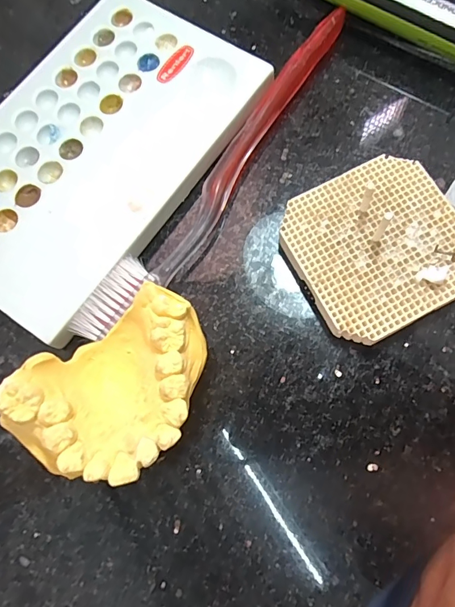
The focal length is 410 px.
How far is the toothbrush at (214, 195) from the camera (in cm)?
17.6
